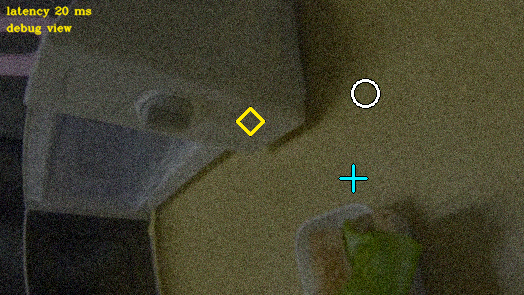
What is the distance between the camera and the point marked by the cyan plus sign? 259 mm
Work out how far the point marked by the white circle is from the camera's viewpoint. 276 mm
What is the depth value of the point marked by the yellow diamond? 286 mm
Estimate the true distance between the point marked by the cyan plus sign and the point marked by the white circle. 89 mm
